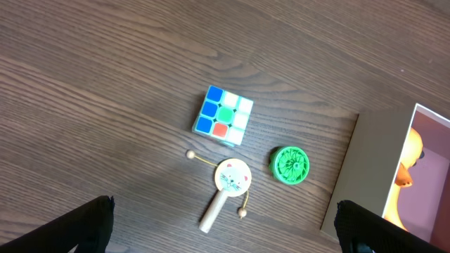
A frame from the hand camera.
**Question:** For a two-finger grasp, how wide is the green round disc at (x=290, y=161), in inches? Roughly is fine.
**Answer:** 2 inches

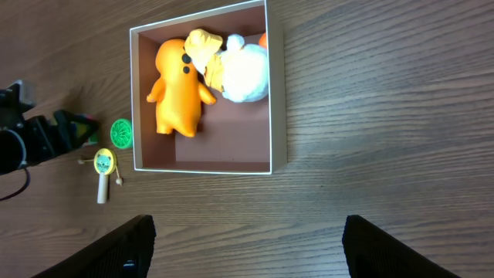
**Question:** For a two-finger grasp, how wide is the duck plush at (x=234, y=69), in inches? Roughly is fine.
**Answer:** 3 inches

